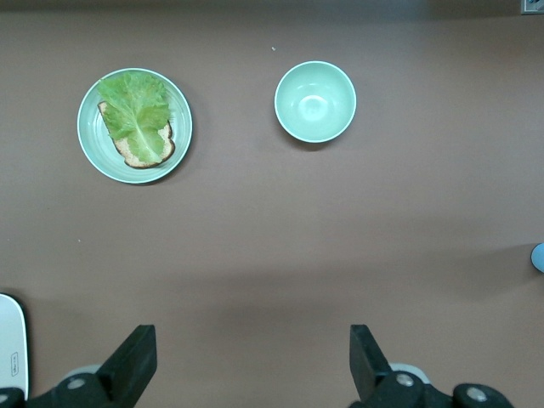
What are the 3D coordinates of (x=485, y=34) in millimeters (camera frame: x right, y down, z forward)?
(387, -318, 598)

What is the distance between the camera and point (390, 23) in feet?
1.955

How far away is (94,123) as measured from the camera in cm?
57.8

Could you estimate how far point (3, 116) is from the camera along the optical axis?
0.591m

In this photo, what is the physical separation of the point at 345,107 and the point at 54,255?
587mm

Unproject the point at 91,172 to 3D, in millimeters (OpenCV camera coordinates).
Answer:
(-334, -63, 597)

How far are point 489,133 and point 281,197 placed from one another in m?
0.401

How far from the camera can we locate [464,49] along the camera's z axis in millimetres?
599

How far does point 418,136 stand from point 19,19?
749mm

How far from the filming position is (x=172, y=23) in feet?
1.939

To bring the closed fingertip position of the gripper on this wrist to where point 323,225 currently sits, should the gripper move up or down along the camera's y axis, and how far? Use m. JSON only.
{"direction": "up", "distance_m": 0.029}

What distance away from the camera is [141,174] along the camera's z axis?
58.4 cm

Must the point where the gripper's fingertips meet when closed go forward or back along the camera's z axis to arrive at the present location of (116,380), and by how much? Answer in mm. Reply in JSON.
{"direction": "back", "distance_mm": 49}

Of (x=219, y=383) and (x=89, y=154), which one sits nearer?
(x=89, y=154)

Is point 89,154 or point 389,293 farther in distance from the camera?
point 389,293

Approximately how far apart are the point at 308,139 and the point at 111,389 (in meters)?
0.487

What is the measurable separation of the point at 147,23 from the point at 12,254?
0.489 meters

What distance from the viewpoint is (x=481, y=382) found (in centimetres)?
61.6

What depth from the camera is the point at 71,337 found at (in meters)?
0.605

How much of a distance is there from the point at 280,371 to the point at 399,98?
549 millimetres

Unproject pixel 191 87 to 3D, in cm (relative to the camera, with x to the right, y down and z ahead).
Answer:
(-15.0, -21.9, 59.5)

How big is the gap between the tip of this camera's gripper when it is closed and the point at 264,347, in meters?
0.487

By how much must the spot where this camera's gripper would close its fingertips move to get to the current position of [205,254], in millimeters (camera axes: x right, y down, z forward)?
(-117, 23, 439)

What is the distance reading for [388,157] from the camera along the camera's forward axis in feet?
1.976
